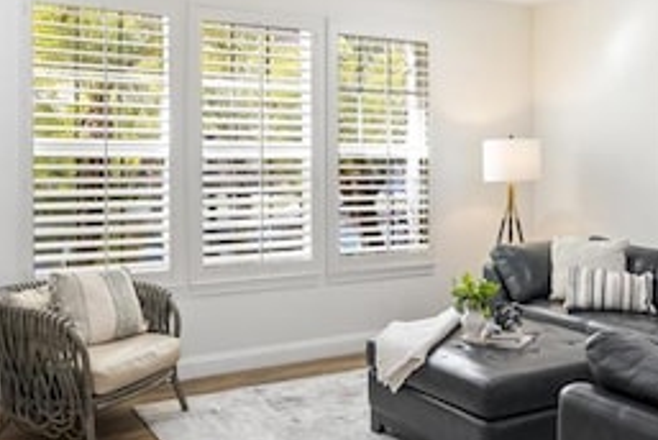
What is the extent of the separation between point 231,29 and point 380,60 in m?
1.20

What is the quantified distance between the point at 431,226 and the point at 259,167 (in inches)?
60.9

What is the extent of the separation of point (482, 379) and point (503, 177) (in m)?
2.77

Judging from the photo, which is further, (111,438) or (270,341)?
(270,341)

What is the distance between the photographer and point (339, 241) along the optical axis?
5731 millimetres

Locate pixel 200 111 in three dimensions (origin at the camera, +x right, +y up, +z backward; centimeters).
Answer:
(-81, 72, -512)

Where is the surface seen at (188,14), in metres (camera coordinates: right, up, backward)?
(-0.90, 1.34, -5.07)

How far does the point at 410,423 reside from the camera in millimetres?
3804

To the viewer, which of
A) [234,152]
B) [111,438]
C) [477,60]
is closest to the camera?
[111,438]

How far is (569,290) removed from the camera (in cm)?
500

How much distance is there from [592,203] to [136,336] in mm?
3537

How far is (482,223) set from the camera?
640 centimetres

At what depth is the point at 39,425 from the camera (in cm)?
399

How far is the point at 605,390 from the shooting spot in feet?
7.64

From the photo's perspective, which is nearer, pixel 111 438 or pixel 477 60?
pixel 111 438

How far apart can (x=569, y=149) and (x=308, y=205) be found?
7.22ft

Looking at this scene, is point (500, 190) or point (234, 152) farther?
point (500, 190)

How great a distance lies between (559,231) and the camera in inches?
248

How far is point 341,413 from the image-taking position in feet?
14.6

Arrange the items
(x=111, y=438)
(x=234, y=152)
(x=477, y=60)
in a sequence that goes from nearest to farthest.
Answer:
1. (x=111, y=438)
2. (x=234, y=152)
3. (x=477, y=60)

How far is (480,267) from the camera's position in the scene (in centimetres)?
641

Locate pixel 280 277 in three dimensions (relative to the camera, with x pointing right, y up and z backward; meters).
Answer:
(-0.32, -0.39, -5.51)

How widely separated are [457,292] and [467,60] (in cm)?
289
